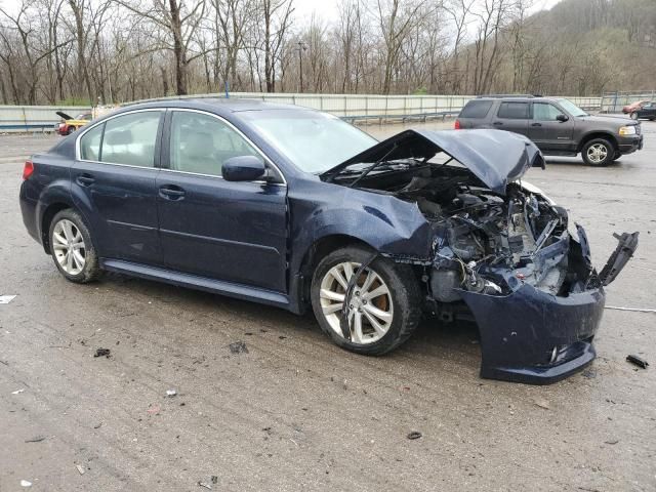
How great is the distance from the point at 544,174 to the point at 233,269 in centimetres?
1085

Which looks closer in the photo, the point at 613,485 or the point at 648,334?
the point at 613,485

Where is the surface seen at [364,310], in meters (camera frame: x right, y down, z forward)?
(0.24, 0.42, 3.74)

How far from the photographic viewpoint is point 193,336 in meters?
4.21

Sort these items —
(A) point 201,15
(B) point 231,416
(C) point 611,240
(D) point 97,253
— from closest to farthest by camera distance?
(B) point 231,416, (D) point 97,253, (C) point 611,240, (A) point 201,15

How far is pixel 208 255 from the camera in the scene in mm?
4324

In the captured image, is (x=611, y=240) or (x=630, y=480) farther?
(x=611, y=240)

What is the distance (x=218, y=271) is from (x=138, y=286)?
1.46 metres

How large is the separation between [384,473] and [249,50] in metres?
53.0

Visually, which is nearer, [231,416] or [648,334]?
[231,416]

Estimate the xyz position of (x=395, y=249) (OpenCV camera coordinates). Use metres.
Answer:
(0.42, 0.02, 3.49)

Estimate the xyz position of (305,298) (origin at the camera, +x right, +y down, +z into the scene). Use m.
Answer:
(-0.16, 0.38, 4.04)

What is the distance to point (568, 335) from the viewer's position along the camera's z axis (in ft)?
10.8

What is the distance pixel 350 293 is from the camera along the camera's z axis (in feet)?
12.3

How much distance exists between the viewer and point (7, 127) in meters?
33.1

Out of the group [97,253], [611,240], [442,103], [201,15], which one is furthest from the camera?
[442,103]

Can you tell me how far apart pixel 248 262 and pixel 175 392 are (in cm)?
110

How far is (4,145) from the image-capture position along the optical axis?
81.3 ft

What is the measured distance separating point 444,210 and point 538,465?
73.8 inches

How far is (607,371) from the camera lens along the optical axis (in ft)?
11.8

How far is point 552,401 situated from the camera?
128 inches

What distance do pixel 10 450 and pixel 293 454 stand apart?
1.44 meters

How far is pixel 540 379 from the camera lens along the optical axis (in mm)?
3307
